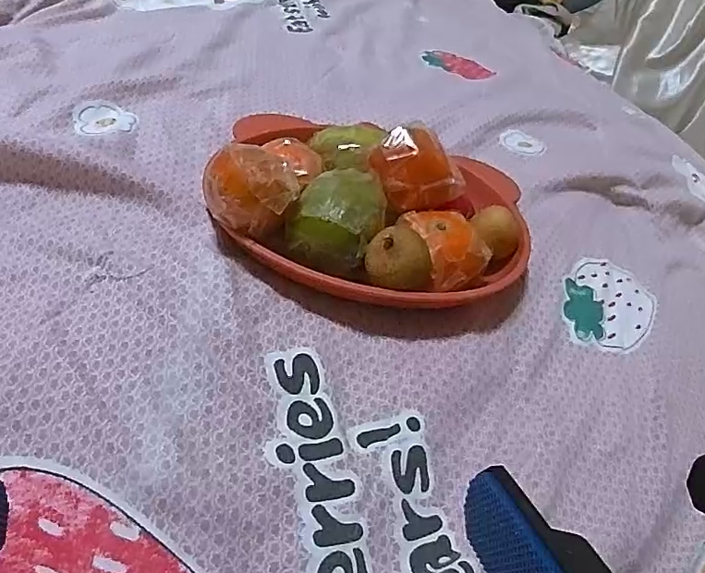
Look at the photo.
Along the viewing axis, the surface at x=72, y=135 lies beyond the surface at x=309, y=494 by 8 centimetres.
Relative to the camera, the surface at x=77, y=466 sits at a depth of 15 centimetres.
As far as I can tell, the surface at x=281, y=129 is 30 centimetres from the camera.
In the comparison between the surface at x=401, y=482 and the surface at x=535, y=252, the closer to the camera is the surface at x=401, y=482.
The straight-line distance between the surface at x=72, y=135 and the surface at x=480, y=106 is 29 centimetres.
